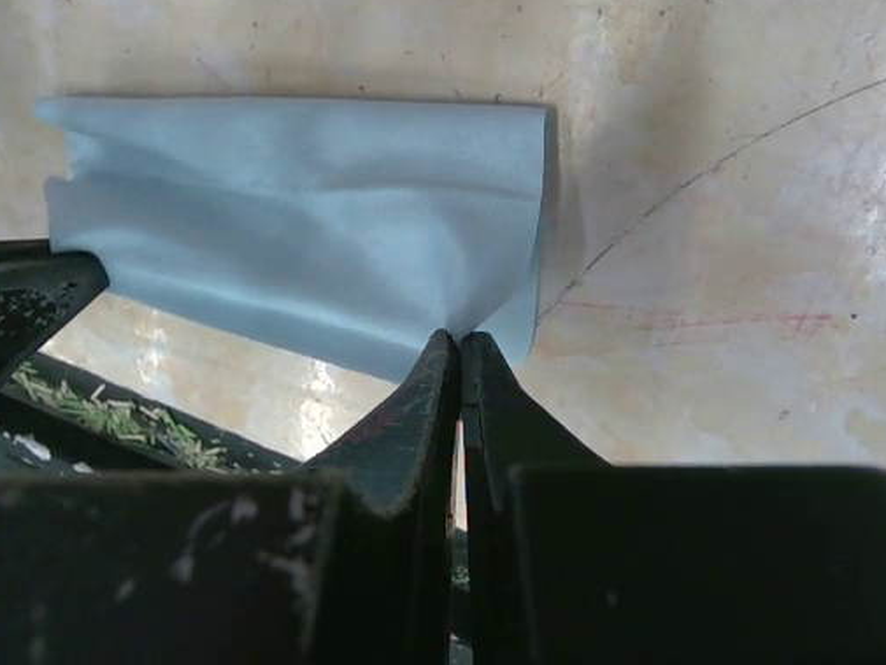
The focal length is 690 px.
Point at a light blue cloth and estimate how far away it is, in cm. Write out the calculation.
Pixel: (330, 230)
Edges: (283, 346), (292, 99)
Apparent size = sqrt((292 - 283)^2 + (346 - 99)^2) = 247 px
Real size ≈ 6.1 cm
Depth = focal length * real size / apparent size = 690 * 6.1 / 247 = 17.0 cm
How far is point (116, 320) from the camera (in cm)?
21.1
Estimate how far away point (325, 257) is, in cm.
16.4
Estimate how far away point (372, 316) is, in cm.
16.1
